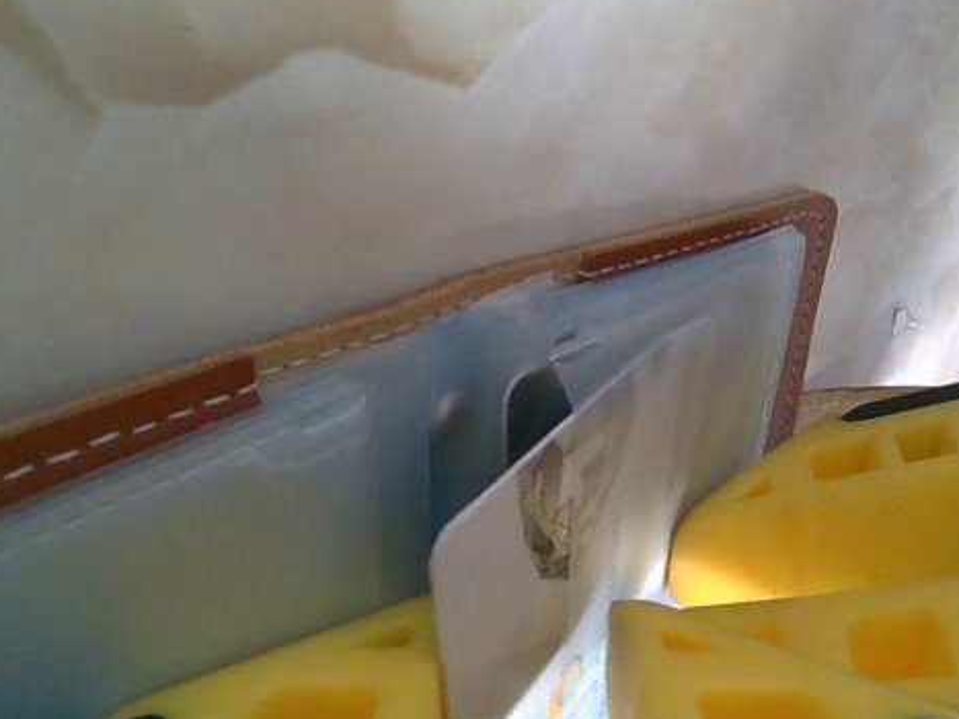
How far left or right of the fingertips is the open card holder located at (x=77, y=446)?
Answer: 3.5 cm left to line up with the open card holder located at (x=77, y=446).
